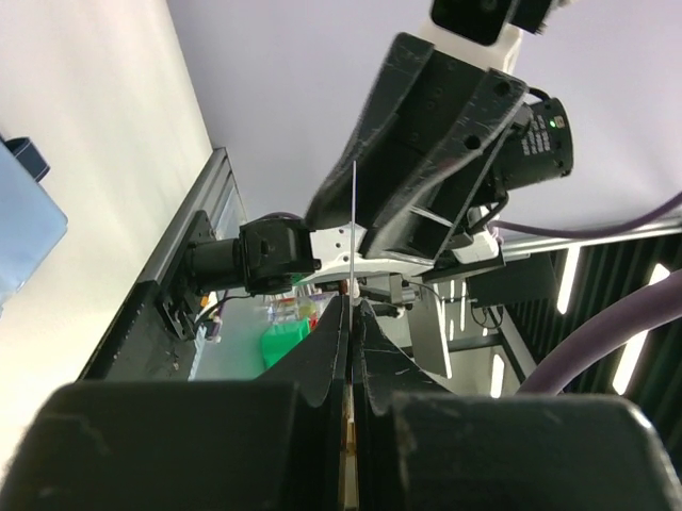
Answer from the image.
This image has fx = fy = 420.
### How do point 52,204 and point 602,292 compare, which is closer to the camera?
point 52,204

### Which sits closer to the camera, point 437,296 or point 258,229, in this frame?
point 258,229

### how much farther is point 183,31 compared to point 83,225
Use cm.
30.5

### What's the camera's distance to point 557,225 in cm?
87.1

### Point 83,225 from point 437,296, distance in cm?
90.2

